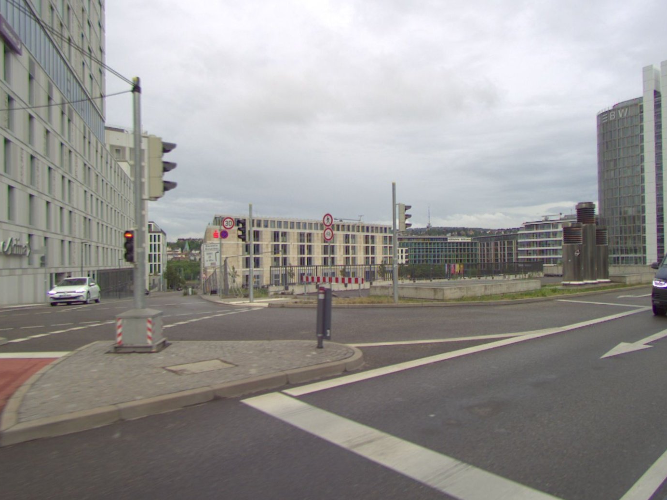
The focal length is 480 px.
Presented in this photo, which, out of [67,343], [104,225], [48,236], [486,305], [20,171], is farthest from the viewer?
[104,225]

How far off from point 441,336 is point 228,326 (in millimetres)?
4869

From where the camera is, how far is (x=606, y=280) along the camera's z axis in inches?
1037

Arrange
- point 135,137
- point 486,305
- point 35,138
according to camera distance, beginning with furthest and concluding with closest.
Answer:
point 35,138 > point 486,305 > point 135,137

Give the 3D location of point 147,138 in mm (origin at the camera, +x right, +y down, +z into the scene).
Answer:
(-2856, -1644, 7186)

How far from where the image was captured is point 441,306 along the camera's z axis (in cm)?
1514

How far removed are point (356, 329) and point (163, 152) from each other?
520 centimetres

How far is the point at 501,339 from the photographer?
910cm

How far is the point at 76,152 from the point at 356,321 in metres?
47.0

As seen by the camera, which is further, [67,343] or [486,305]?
[486,305]

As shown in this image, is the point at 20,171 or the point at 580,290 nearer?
the point at 580,290

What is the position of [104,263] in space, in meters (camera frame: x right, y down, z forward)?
(-30.69, 1.72, 62.30)

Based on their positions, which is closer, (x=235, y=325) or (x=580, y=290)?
(x=235, y=325)

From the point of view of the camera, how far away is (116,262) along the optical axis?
72018mm

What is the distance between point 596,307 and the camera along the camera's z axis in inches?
598

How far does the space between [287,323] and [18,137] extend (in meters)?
30.6

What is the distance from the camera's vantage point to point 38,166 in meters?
36.2

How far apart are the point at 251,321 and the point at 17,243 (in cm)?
2758

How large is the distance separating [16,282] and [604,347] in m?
34.7

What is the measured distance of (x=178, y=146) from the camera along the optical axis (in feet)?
24.0

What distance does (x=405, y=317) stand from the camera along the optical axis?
12.4 metres

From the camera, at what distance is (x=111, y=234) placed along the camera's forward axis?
6765 centimetres

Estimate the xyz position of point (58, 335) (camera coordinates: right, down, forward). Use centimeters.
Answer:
(-590, 176, 989)
